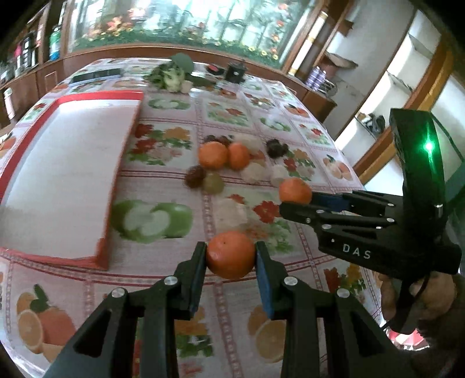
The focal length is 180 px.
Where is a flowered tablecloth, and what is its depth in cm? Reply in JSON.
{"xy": [145, 261], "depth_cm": 14.1}
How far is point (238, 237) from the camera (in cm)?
11.4
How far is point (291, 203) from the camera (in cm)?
16.3
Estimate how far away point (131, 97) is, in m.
0.249
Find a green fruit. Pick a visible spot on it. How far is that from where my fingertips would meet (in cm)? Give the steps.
Where the fingertips would meet: at (229, 247), depth ~ 13.1 cm
Green fruit: at (214, 182), depth ~ 19.8 cm
Ahead = object depth - fingertip depth = 19.8 - 13.1 = 6.7 cm
Right of the fingertips ~ -1.7 cm
Down from the fingertips ~ -5.5 cm
Total distance = sqrt(ahead**2 + right**2 + down**2) = sqrt(6.7**2 + (-1.7)**2 + (-5.5)**2) = 8.8 cm
